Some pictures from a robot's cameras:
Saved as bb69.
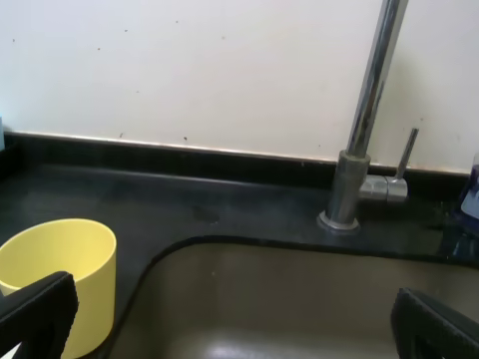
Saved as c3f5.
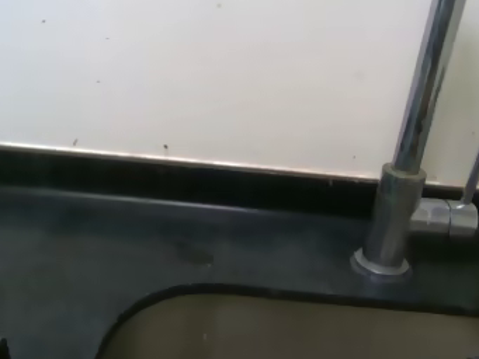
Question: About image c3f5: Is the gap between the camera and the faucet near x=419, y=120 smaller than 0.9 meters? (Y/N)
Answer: Y.

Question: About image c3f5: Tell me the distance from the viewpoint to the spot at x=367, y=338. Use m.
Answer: Depth: 0.385 meters.

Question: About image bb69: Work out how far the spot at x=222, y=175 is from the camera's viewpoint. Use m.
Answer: 0.499 meters or so.

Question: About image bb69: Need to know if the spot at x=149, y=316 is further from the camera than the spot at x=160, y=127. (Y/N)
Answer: N.

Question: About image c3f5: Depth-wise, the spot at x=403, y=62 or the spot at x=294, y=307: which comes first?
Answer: Pretty sure it's the spot at x=294, y=307.

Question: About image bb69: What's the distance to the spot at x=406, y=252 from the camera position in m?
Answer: Depth: 0.379 meters.

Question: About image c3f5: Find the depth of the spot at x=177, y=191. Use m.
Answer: Roughly 0.498 meters from the viewpoint.

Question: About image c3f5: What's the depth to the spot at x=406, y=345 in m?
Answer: It's about 0.386 meters away.

